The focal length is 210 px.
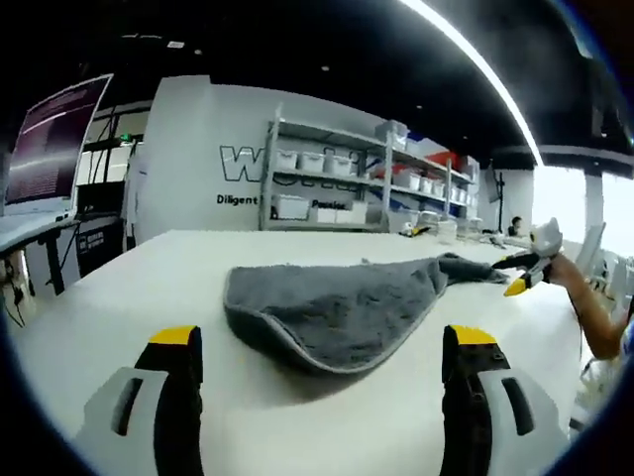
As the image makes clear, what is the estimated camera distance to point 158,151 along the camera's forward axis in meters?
1.86

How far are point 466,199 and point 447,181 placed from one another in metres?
0.99

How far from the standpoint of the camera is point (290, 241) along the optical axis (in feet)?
2.66

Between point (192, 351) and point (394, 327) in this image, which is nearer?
point (192, 351)

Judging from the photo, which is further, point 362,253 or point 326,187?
point 326,187

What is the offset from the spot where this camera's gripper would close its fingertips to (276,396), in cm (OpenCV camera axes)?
(-3.2, 7.4, 0.4)

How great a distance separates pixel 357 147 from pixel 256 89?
1.75m

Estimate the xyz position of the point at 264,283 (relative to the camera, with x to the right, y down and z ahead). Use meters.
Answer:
(-0.097, 0.078, 0.348)

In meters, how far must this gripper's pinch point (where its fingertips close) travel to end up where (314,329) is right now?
0.12

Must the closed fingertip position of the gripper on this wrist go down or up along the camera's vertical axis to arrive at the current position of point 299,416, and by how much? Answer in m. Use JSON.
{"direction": "down", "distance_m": 0.078}

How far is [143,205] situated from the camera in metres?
1.86

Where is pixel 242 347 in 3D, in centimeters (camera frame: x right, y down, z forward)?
(-8.1, 11.3, 18.5)

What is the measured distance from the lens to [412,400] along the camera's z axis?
122 millimetres

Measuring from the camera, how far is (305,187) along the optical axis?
2.88m

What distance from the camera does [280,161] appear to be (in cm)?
224.1

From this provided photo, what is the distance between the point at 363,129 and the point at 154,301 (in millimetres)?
3573

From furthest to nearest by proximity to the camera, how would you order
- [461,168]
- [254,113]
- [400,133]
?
[461,168] → [400,133] → [254,113]

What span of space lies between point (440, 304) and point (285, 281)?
277 millimetres

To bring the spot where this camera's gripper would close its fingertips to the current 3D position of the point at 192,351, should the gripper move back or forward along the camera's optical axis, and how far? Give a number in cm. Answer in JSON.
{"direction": "back", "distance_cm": 4.9}

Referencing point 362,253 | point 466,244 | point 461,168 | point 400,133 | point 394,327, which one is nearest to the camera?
point 394,327

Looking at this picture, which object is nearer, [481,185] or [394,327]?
[394,327]

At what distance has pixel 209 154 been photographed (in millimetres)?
2259

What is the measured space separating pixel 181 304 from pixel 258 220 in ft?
8.29

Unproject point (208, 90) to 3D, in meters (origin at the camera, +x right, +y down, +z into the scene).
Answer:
(-1.534, -2.000, 2.035)

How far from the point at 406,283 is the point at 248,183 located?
2.57m

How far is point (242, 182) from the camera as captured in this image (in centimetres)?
252.2

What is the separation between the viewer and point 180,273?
1.170 ft
